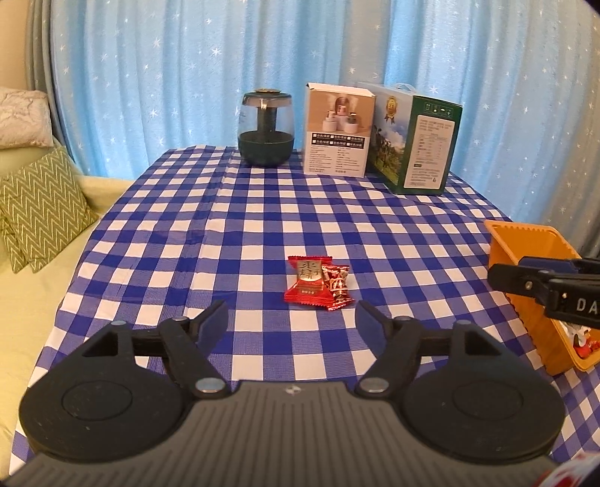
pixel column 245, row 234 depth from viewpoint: 0.386 m
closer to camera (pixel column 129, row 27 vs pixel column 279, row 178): Pixel column 279, row 178
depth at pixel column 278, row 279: 0.323 m
